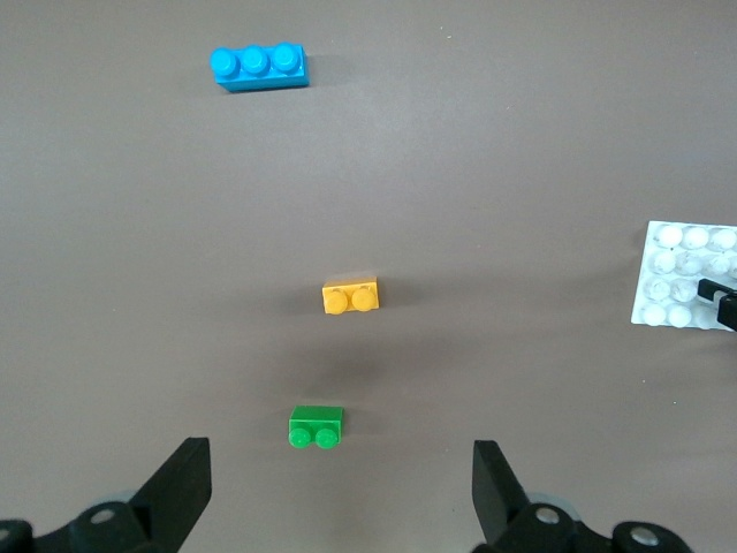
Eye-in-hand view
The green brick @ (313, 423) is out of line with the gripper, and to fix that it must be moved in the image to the right.
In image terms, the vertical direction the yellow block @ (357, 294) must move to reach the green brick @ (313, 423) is down.
